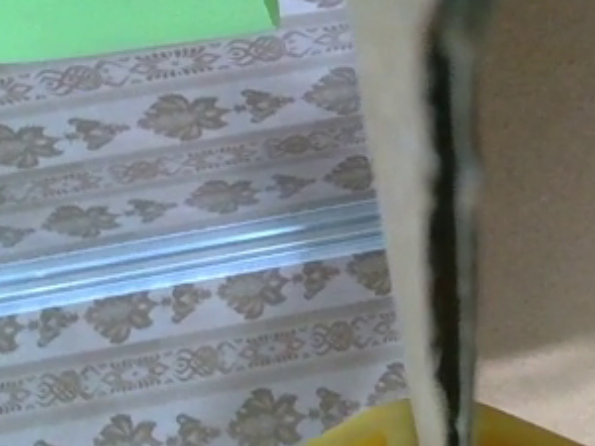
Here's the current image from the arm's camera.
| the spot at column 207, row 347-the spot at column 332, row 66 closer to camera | The spot at column 332, row 66 |
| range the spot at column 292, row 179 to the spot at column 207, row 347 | 194 mm |
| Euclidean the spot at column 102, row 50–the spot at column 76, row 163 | 567 mm |
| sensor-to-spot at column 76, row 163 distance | 690 mm |
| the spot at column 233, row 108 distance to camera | 640 mm |
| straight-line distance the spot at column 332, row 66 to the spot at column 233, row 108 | 92 mm |
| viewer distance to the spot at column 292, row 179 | 755 mm |
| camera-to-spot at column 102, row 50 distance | 143 mm |
